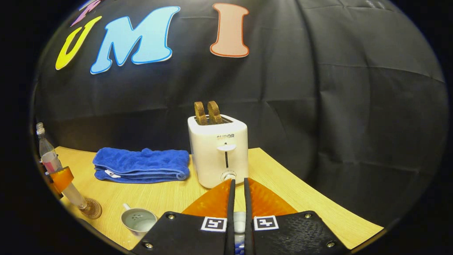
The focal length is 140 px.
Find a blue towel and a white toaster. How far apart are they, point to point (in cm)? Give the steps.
Blue towel: at (148, 166), depth: about 31.2 cm
White toaster: at (218, 140), depth: about 26.7 cm
Difference across the image: about 23.3 cm
Depth difference = 31.2 - 26.7 = 4.5 cm
Distance = sqrt(difference across the image^2 + depth difference^2) = sqrt(23.3^2 + 4.5^2) = 23.7 cm
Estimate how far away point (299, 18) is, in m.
0.438
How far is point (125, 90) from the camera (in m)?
0.355
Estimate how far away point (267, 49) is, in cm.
51.6
